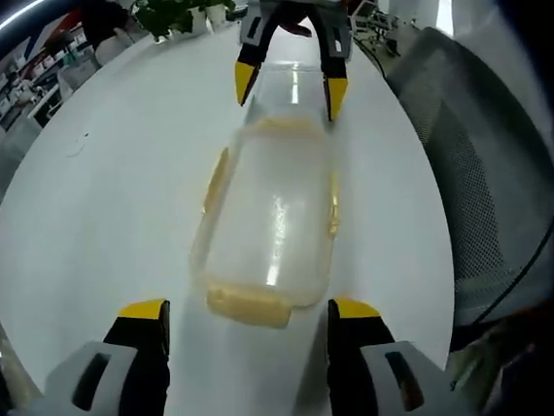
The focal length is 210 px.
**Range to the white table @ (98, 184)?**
around 208 mm

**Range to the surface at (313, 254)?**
around 163 mm

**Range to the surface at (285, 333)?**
around 135 mm

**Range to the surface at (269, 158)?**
around 209 mm

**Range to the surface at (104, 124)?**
around 282 mm

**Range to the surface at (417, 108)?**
around 278 mm

